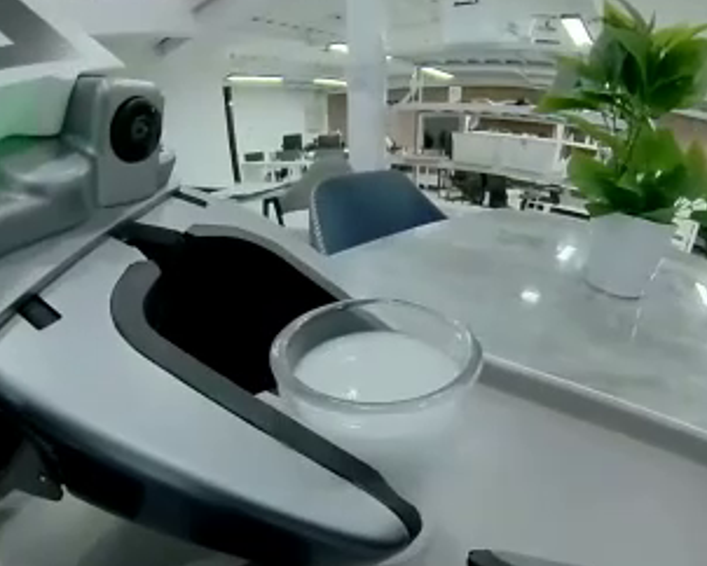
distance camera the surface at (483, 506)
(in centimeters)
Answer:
I'd say 11.9 cm.
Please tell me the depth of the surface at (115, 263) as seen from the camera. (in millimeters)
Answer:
Roughly 104 mm from the viewpoint.
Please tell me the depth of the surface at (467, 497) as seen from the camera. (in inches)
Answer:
About 4.9 in.
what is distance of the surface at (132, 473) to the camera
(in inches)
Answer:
Estimated at 2.4 in.
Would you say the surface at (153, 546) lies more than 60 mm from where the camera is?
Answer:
Yes
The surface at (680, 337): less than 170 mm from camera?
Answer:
No
